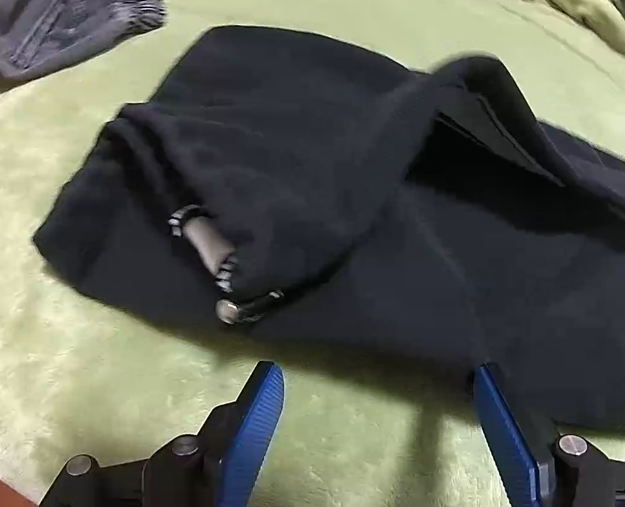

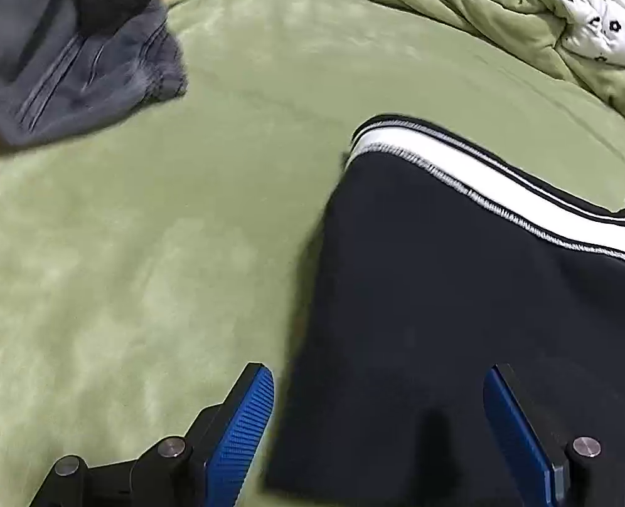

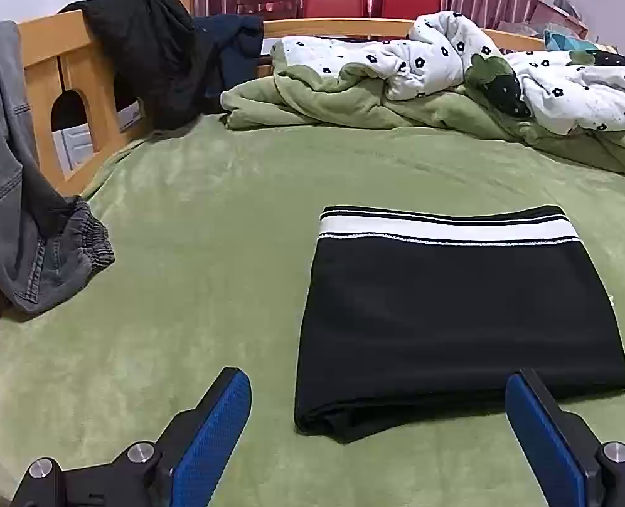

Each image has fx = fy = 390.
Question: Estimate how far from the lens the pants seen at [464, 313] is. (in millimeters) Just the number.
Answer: 354

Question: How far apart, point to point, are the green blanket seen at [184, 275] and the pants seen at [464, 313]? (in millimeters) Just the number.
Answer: 342

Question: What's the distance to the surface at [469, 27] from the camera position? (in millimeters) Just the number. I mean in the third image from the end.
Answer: 383

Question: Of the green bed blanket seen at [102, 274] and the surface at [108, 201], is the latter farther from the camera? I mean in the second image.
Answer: Yep.

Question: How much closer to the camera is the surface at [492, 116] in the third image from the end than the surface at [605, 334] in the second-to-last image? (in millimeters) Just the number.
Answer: 31

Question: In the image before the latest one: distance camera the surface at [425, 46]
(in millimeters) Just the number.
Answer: 504

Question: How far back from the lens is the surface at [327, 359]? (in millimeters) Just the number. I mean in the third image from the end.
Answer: 146

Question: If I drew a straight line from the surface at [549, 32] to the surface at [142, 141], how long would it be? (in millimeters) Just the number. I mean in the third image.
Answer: 1226

